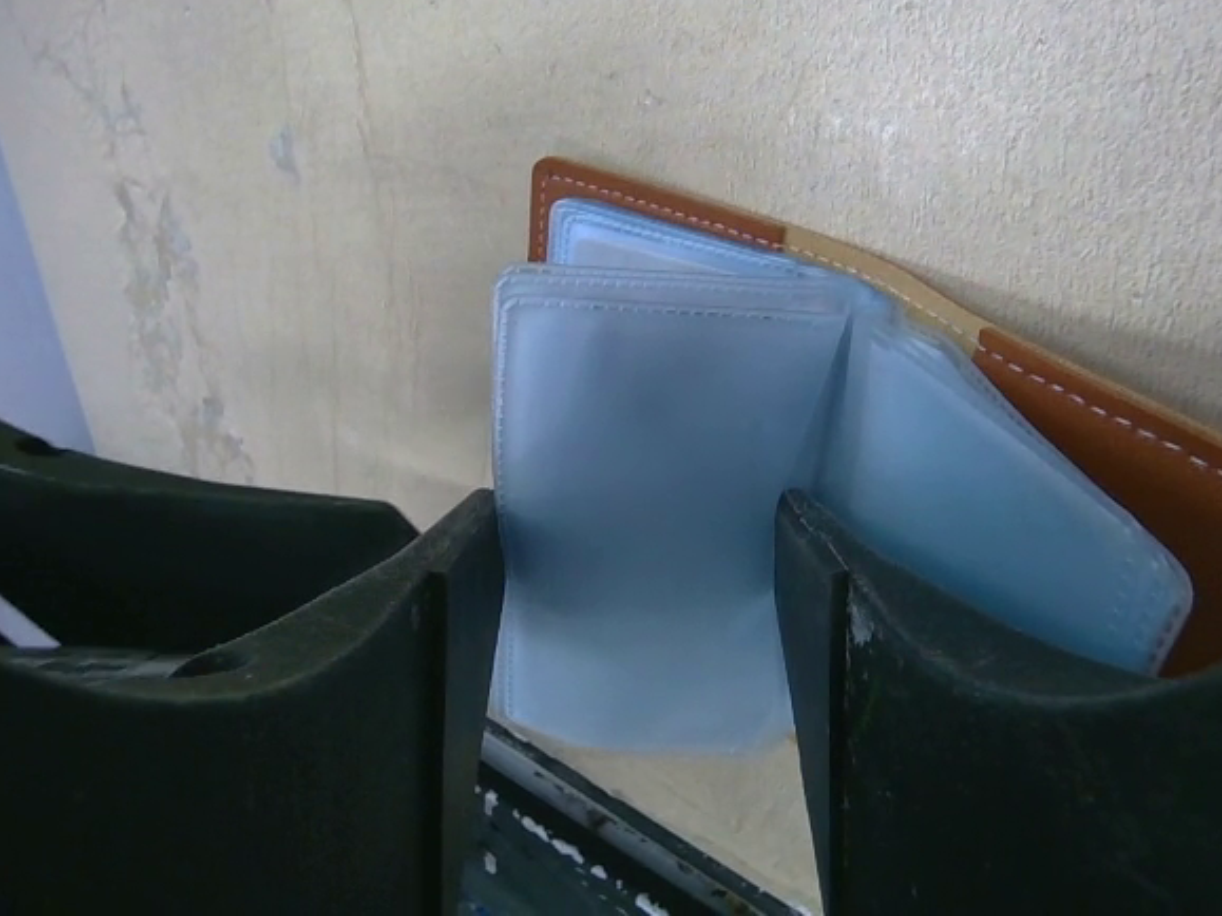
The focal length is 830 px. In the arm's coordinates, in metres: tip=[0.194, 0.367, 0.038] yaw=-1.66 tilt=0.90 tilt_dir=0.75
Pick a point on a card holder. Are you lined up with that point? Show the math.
Card holder: pixel (659, 393)
Where the gripper would land if lowered vertically: (640, 508)
Error right in the picture ≈ 0.011 m
Error up in the picture ≈ 0.026 m
Picture right, in the arm's axes = (cos(yaw), sin(yaw)) = (cos(-1.66), sin(-1.66)) = (-0.089, -0.996)
Picture up, in the arm's axes = (-sin(yaw), cos(yaw)) = (0.996, -0.089)
Move = error right × picture right + error up × picture up = 0.011 × (-0.089, -0.996) + 0.026 × (0.996, -0.089) = (0.025, -0.013) m
Target = tip + move = (0.194, 0.367) + (0.025, -0.013) = (0.219, 0.354) m
Length of the move = √(0.025² + (-0.013)²) = 0.028 m
Lined up (within 0.02 m)? 0.028 ≥ 0.02, so no
